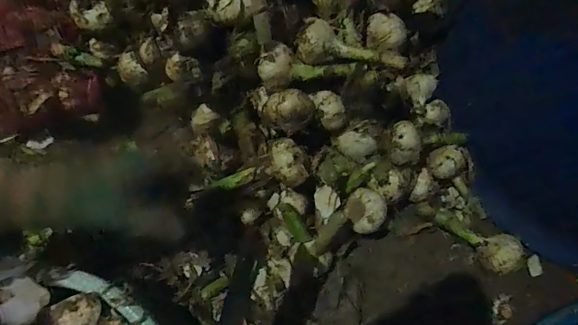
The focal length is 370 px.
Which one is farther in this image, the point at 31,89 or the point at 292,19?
the point at 31,89

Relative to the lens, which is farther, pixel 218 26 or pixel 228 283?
pixel 228 283

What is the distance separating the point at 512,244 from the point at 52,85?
62.8 centimetres

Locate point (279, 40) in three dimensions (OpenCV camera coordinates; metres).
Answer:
(-0.010, -0.133, 0.404)

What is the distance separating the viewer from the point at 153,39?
17.71 inches

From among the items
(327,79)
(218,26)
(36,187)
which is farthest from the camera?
(327,79)

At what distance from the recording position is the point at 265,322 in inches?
19.71

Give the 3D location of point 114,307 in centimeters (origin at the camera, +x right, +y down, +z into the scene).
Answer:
(-18.8, 15.7, 40.3)

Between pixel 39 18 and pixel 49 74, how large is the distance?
73 millimetres

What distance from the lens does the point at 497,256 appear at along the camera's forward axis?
47.2cm

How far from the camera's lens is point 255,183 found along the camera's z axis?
1.619 feet

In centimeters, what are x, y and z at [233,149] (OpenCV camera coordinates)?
(-8.2, -1.9, 55.1)

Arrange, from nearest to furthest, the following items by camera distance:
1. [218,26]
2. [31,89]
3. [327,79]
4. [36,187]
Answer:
[36,187] → [218,26] → [327,79] → [31,89]

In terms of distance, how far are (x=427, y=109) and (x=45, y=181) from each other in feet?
1.443

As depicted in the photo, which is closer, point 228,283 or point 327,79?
point 327,79

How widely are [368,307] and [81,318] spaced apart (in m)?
0.341

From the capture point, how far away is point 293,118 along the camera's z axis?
1.365 ft

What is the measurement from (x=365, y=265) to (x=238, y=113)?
0.274m

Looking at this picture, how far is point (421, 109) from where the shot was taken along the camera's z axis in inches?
19.43

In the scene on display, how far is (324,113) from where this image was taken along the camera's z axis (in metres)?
0.428

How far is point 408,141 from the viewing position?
443mm

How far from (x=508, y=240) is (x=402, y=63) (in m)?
0.286

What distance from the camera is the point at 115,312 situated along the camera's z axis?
0.403 metres
